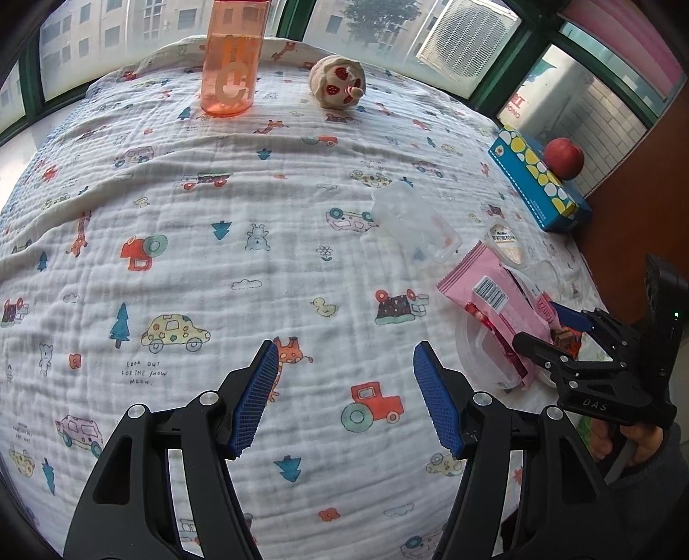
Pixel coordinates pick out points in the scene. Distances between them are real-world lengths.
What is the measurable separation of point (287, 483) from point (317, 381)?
2.85 inches

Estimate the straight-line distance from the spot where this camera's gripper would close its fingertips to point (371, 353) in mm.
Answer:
60

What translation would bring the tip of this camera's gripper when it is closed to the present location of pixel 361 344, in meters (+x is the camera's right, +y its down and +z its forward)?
(0.010, 0.013, 0.055)

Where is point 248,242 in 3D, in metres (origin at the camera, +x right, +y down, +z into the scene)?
(-0.077, -0.028, 0.196)

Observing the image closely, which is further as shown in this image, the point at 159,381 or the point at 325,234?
the point at 325,234

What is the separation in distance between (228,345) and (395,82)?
636 mm

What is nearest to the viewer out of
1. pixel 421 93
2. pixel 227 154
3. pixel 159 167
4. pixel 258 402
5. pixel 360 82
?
pixel 258 402

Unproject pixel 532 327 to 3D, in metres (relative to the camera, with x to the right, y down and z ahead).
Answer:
(0.160, 0.042, 0.186)

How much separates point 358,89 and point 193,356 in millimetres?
354

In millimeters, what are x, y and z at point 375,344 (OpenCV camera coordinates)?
(21, 48, 190)

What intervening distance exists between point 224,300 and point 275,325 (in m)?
0.040

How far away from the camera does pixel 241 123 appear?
0.876 feet

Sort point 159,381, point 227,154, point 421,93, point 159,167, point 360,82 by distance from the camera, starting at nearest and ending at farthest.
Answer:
point 159,381, point 159,167, point 227,154, point 360,82, point 421,93

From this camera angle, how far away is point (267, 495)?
0.380ft

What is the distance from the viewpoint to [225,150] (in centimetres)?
23.6

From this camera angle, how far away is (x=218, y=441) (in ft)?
0.183

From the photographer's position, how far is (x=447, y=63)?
51.8 centimetres

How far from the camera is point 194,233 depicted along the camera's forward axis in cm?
18.4

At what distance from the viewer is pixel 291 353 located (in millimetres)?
168

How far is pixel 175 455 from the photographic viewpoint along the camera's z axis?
109 mm

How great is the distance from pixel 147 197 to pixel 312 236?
162 mm

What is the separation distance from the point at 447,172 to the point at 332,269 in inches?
10.27

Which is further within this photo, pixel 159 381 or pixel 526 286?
pixel 526 286

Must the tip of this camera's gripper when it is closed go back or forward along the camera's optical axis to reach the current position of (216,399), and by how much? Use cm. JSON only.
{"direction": "back", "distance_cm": 6.2}

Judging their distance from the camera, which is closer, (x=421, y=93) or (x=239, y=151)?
(x=239, y=151)

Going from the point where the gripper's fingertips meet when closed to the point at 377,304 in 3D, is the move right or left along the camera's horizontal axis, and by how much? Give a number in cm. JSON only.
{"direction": "right", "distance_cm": 2.4}

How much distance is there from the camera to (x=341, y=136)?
1.012 ft
